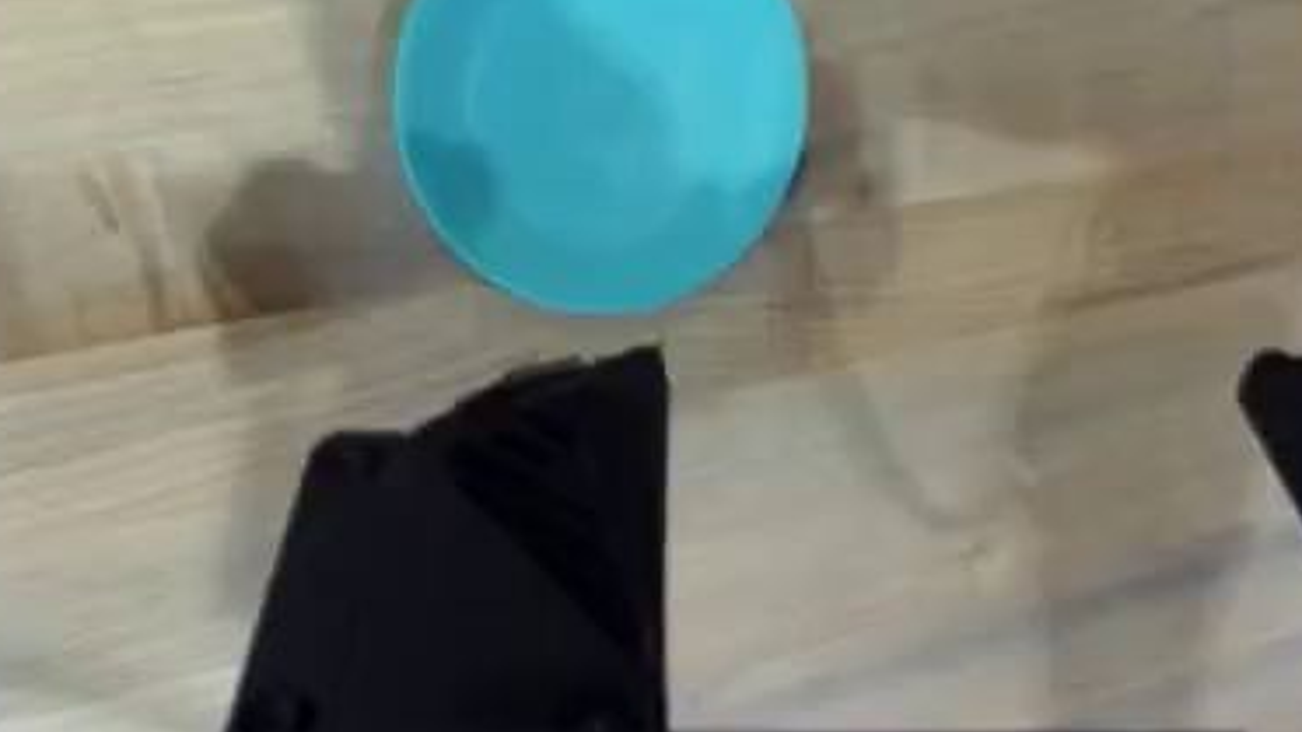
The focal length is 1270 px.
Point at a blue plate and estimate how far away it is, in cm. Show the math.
Location: (596, 89)
Edges: (397, 94), (806, 94)
Size in the image = 806 - 397 = 409 px
Actual size ≈ 11.3 cm
Distance from the camera = focal length × actual size / size in the image = 1270 × 11.3 / 409 = 35.1 cm
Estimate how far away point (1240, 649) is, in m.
0.473
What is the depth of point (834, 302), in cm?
38.3
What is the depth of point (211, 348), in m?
0.320
